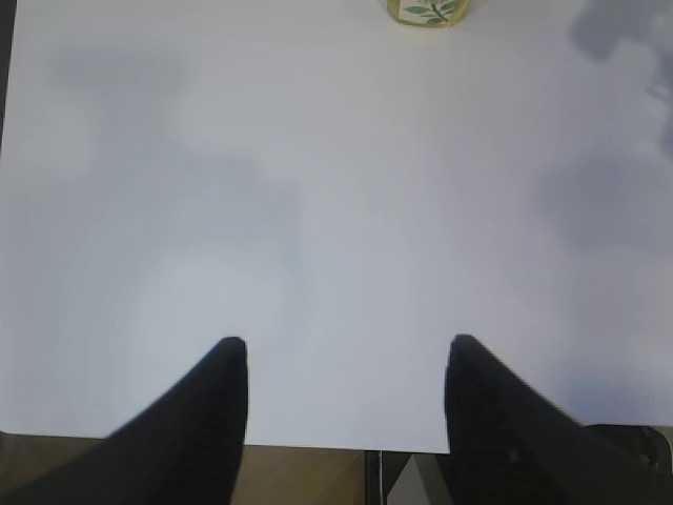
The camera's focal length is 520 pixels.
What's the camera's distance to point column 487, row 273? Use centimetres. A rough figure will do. 38 centimetres
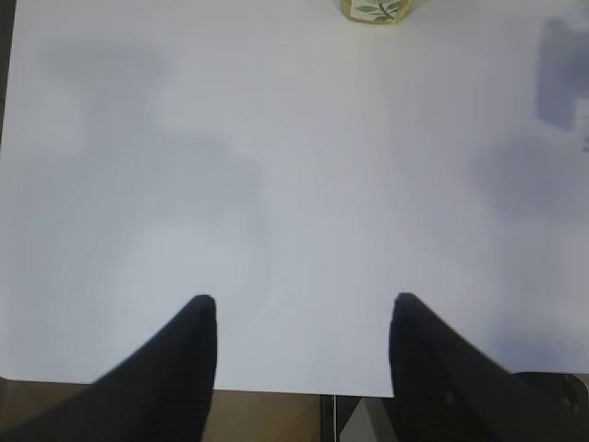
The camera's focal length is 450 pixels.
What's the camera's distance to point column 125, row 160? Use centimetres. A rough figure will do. 40 centimetres
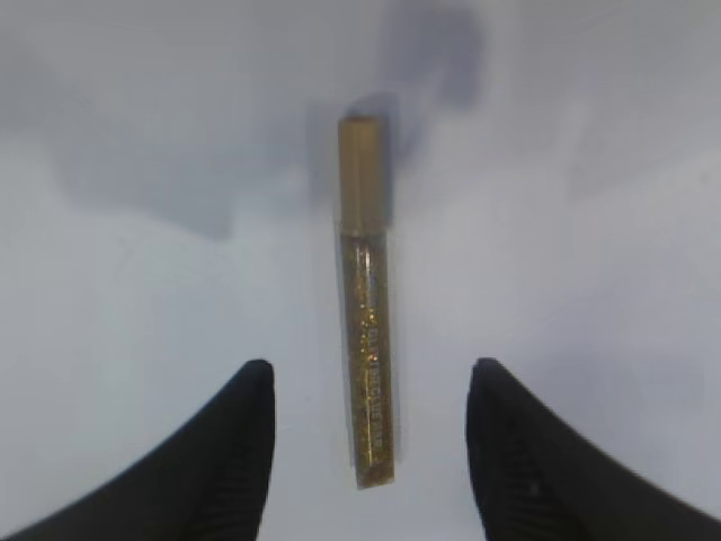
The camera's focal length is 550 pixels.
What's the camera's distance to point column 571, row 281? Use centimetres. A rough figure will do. 19 centimetres
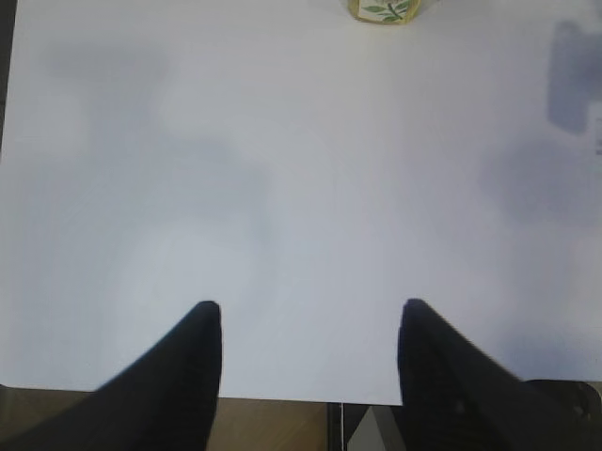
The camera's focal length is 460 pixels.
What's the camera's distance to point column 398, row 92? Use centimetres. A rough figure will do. 39 centimetres
